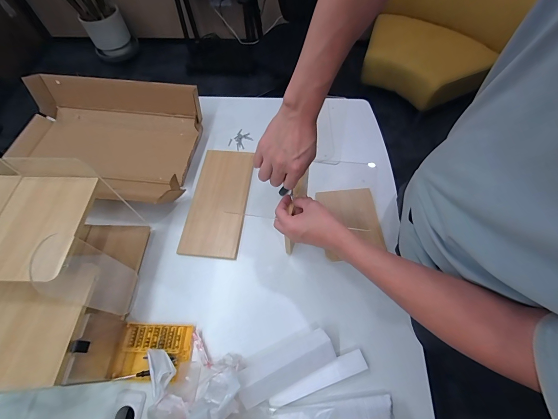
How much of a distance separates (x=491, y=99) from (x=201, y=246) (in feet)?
2.09

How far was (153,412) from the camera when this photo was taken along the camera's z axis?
49.3 cm

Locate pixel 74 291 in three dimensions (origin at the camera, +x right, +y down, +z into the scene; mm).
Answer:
(-365, 146, 484)

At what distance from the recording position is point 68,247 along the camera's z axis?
45.8 centimetres

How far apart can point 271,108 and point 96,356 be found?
83.4cm

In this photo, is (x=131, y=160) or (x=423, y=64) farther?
(x=423, y=64)

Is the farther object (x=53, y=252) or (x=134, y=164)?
(x=134, y=164)

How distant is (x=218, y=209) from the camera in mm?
766

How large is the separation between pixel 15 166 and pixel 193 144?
444 millimetres

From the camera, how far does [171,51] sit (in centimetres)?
221.0

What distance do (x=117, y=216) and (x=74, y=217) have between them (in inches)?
10.96

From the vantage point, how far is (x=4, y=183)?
0.52m

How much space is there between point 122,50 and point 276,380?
8.566 feet

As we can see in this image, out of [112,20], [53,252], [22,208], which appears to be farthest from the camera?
[112,20]

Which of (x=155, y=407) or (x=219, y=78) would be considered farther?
(x=219, y=78)

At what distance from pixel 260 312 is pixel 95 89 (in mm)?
864

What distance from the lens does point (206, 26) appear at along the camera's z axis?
2104 millimetres

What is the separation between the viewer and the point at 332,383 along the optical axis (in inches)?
21.98

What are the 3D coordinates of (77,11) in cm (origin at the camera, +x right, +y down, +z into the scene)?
(-145.4, -143.0, 195.9)

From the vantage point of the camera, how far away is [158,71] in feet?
6.95

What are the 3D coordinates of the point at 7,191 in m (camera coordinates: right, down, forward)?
(-0.513, -0.034, 0.512)

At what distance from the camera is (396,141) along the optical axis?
6.169 ft

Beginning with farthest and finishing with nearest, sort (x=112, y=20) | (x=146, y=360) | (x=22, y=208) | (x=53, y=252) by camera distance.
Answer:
1. (x=112, y=20)
2. (x=146, y=360)
3. (x=22, y=208)
4. (x=53, y=252)
